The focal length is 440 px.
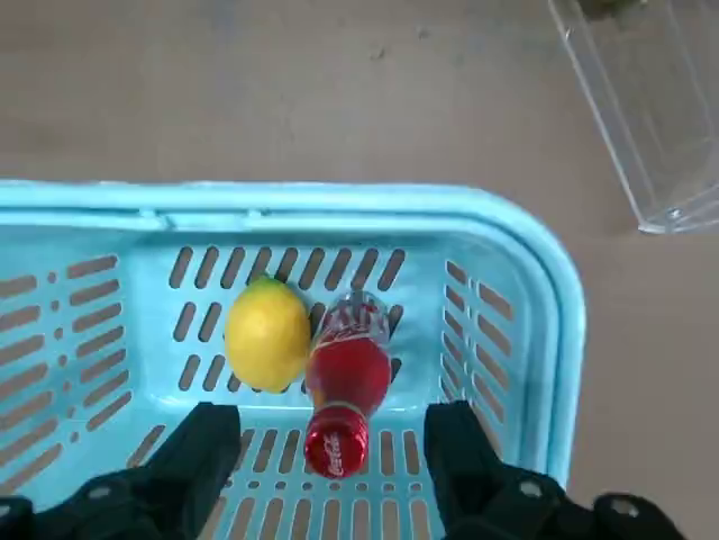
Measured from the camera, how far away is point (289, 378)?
330 mm

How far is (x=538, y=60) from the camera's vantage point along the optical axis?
32.3 cm

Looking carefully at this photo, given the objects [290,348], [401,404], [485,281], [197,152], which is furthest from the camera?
[401,404]

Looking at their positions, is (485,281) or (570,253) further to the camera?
(570,253)

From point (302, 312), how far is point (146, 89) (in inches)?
8.29

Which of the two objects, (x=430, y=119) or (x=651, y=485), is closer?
(x=430, y=119)

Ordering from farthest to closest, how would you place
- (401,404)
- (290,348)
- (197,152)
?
(401,404)
(197,152)
(290,348)

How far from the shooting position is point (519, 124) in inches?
13.11

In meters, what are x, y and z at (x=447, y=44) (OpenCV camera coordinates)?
(0.063, -0.172, 0.322)

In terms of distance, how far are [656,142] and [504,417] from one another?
0.26m

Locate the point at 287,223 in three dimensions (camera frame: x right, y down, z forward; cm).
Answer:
(-3.1, -2.1, 17.6)

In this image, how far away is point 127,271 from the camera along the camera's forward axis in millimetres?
351

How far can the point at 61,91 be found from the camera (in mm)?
335

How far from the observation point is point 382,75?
1.077 feet

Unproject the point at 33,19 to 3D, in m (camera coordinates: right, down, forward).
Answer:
(-0.248, -0.192, 0.326)

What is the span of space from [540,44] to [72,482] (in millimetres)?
452

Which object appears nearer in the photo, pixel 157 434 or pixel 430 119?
pixel 430 119

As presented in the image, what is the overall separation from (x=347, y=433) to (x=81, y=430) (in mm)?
231

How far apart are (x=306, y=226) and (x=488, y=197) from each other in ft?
0.24

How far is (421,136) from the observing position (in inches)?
13.25

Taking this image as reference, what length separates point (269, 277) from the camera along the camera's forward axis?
0.33 m

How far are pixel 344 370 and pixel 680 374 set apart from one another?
12.52 inches

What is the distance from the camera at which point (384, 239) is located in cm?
35.2
